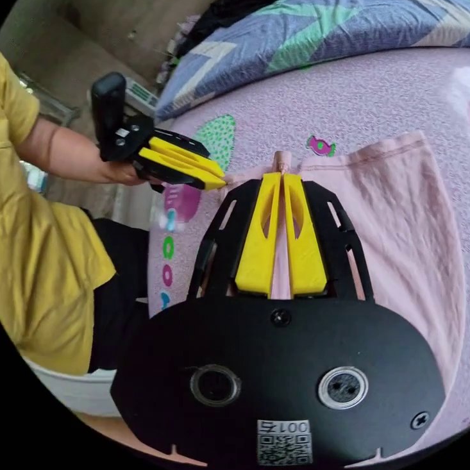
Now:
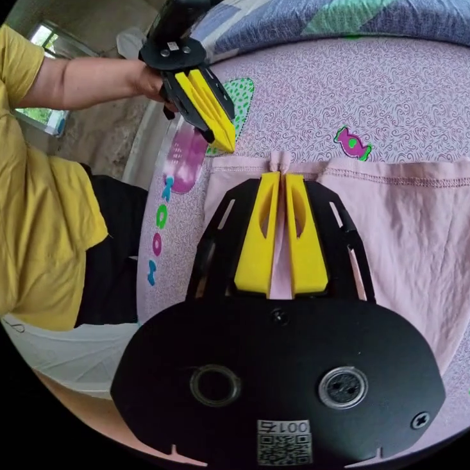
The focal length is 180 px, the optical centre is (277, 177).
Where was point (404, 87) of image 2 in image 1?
[350, 96]
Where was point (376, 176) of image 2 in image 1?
[339, 165]
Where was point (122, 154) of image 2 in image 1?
[106, 210]
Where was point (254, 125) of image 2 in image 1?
[241, 151]
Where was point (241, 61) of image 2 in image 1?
[218, 102]
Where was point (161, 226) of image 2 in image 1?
[170, 256]
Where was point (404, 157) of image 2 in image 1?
[360, 145]
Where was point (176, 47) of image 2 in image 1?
moved
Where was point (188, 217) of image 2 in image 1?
[196, 239]
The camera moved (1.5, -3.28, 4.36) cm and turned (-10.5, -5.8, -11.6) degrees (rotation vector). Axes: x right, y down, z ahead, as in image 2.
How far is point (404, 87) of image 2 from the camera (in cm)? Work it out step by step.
In image 1: (350, 96)
Lens distortion: too large to triangulate
Depth ≈ 14.5 cm
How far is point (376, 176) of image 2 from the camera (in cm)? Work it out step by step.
In image 1: (339, 165)
Lens distortion: too large to triangulate
Depth ≈ 13.5 cm
